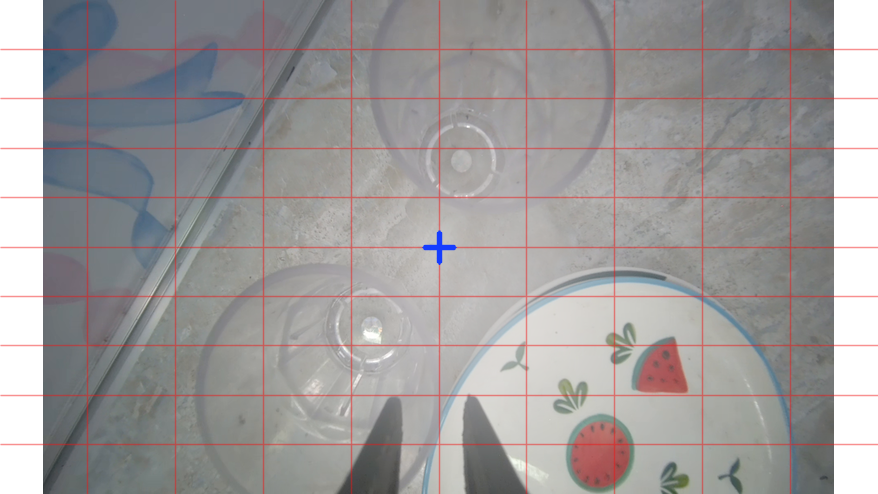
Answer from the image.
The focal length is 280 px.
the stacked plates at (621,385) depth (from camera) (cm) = 15.4
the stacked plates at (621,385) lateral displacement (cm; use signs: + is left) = -10.7
